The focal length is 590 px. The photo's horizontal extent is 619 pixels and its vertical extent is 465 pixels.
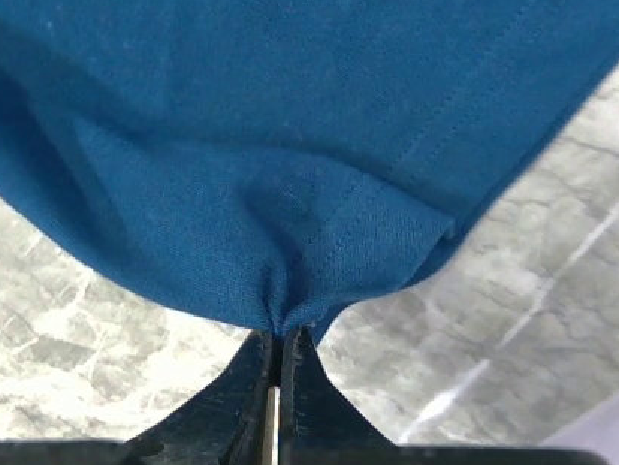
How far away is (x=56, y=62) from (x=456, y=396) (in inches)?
6.31

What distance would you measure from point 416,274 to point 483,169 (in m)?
0.035

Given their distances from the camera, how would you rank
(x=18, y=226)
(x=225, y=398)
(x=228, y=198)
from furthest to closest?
(x=18, y=226), (x=228, y=198), (x=225, y=398)

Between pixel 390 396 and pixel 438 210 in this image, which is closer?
pixel 438 210

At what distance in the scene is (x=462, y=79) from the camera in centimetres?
15.3

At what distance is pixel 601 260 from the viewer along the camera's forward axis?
0.564 feet

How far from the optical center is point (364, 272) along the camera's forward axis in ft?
0.511

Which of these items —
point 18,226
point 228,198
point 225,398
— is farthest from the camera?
point 18,226

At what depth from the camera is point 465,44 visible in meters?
0.150

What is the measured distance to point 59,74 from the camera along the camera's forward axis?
162 mm

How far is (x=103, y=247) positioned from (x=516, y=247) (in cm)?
12.0

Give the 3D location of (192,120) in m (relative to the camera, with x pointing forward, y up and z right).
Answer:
(0.164, 0.031, -0.032)

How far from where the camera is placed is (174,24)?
15.5 cm

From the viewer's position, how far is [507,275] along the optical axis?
0.177 m

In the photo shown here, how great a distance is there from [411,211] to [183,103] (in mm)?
69

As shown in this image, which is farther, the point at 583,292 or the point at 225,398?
the point at 583,292

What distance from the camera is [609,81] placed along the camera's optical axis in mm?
152

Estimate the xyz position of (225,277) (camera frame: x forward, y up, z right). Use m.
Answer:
(0.154, -0.012, -0.022)

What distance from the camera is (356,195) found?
0.528ft

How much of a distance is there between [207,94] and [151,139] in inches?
0.79

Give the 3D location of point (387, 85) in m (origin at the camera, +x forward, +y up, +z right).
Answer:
(0.156, 0.038, 0.020)

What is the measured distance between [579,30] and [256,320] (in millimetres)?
107

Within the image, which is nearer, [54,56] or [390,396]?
[54,56]
